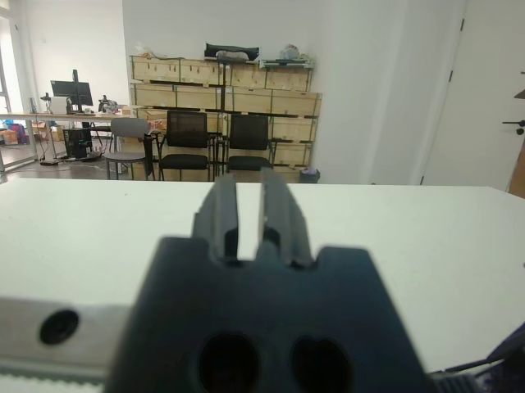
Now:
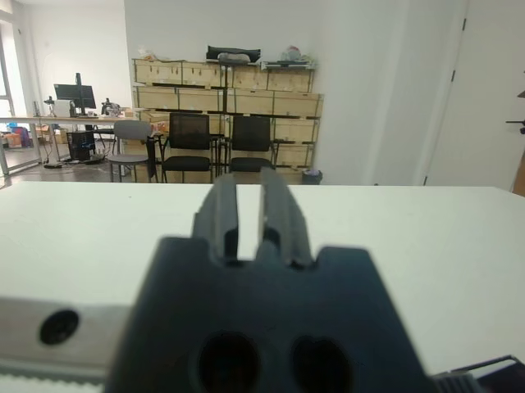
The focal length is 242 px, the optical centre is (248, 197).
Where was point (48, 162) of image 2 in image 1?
[45, 159]
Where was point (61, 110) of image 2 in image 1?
[58, 106]
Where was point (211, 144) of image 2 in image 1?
[208, 142]
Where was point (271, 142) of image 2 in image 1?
[269, 140]
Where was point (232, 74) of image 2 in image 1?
[230, 72]
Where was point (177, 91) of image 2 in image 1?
[175, 88]
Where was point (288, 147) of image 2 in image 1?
[286, 146]
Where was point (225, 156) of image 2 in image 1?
[222, 155]
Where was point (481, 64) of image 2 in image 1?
[478, 64]
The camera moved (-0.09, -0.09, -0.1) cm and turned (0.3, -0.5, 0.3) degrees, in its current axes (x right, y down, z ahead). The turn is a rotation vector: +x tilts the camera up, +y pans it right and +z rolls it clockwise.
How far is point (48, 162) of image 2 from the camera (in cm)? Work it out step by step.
Match in image 1: (45, 159)
Lens distortion: small
Corrected for the turn = (45, 159) rotated by (-0.3, 0.5, -0.3) degrees = (49, 162)
Shift in x = 49 − 48 = 1 px, too small to triangulate
Depth ≈ 344.7 cm
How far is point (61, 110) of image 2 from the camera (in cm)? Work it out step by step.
Match in image 1: (58, 106)
Lens distortion: small
Corrected for the turn = (58, 106) rotated by (-0.3, 0.5, -0.3) degrees = (61, 109)
Shift in y = 109 − 110 = -1 px, too small to triangulate
Depth ≈ 259.2 cm
